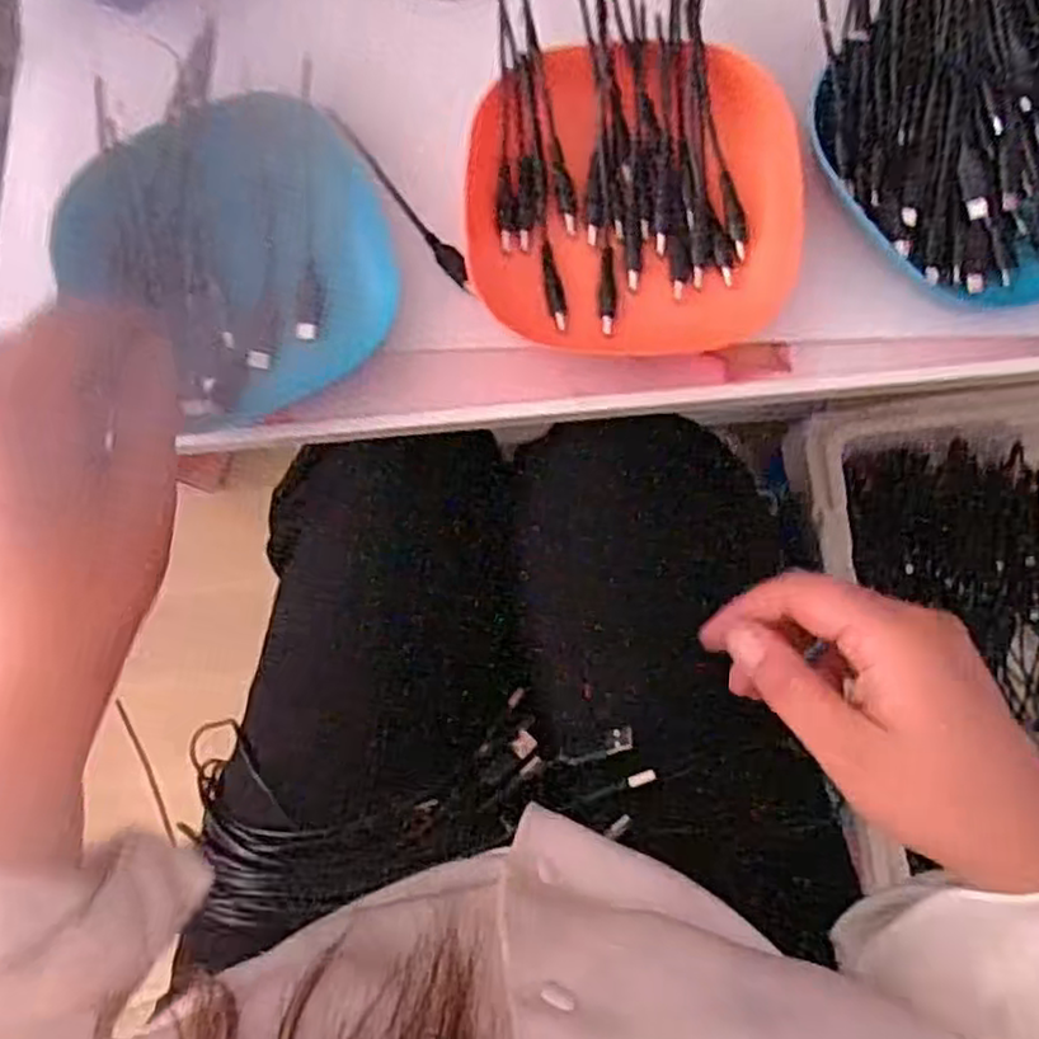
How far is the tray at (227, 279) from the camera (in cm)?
38.0
